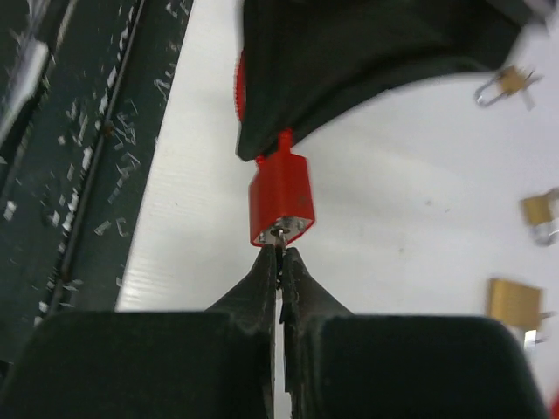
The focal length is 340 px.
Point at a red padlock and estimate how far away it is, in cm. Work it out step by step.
Position in the image: (280, 198)
Endpoints: (277, 151), (283, 243)
Apparent span = sqrt((283 - 277)**2 + (243 - 151)**2) = 92 px
Real span ~ 4.0 cm
Distance = focal length * real span / apparent span = 340 * 4.0 / 92 = 14.8 cm
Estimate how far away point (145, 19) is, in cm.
30.5
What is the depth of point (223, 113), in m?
0.296
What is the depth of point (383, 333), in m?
0.033
